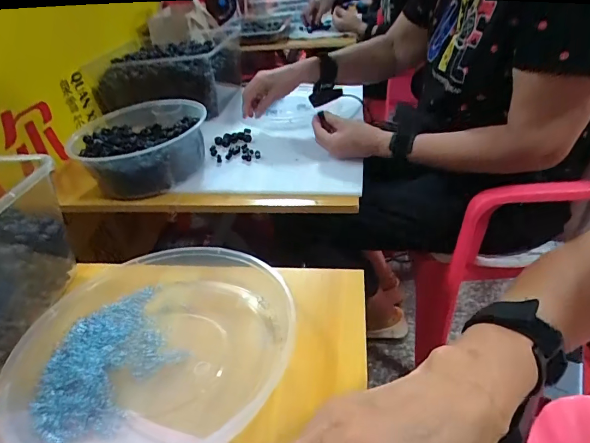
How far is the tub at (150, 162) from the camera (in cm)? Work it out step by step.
Edge pixels: (66, 153), (206, 114)
True span: about 26.5 cm
Span in pixels = sqrt((206 - 66)^2 + (153 - 114)^2) = 145 px
Focal length: about 410 px
Distance = focal length * true span / span in pixels = 410 * 26.5 / 145 = 74.9 cm
